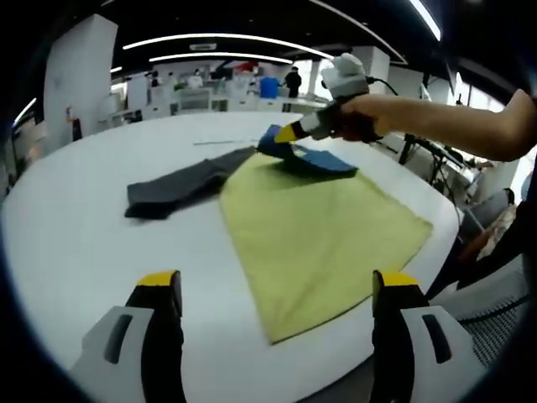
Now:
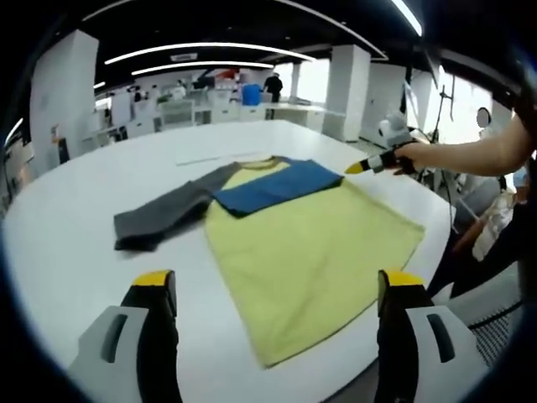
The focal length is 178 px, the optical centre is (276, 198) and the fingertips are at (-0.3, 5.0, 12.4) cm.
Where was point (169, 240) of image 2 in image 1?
[183, 210]
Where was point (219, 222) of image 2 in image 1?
[234, 197]
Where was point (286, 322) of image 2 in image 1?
[294, 300]
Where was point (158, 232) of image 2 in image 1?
[171, 201]
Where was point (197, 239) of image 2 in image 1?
[211, 211]
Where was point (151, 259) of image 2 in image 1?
[162, 227]
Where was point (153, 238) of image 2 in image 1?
[166, 207]
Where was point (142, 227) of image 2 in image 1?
[155, 196]
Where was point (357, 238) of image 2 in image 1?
[366, 227]
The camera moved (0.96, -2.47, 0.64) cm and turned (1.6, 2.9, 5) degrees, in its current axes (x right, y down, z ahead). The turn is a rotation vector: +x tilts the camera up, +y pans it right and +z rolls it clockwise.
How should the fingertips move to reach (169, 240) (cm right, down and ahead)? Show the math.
Same point in image 1: (183, 210)
Lens distortion: too large to triangulate
Depth by eye ≈ 23.3 cm
Right of the camera ≈ -16.3 cm
Down from the camera ≈ 6.5 cm
Offset = (right, down, depth) - fingertips = (-16.3, 6.5, 23.3) - (-0.3, 5.0, 12.4) = (-16.0, 1.5, 10.9) cm
Between the fingers? no
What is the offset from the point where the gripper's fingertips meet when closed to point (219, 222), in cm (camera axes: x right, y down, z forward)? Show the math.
Same point in image 1: (234, 197)
Lens distortion: small
Without the rotation = (234, 197) rotated by (-1.6, -2.9, -5) degrees = (225, 206)
Parallax in y = 206 - 222 = -16 px
Pixels from centre = 206 - 198 = 8 px
Depth = (focal length * move down - pixels from centre * move ahead) / parallax = (178 * (-2.47) - 8 * 0.64) / (-16) = (-439.66 - 5.12) / (-16) = -444.78 / (-16) = 27.8 cm
Right of the camera ≈ -9.2 cm
Down from the camera ≈ 3.9 cm
Offset = (right, down, depth) - fingertips = (-9.2, 3.9, 27.8) - (-0.3, 5.0, 12.4) = (-8.9, -1.1, 15.4) cm
Between the fingers? no
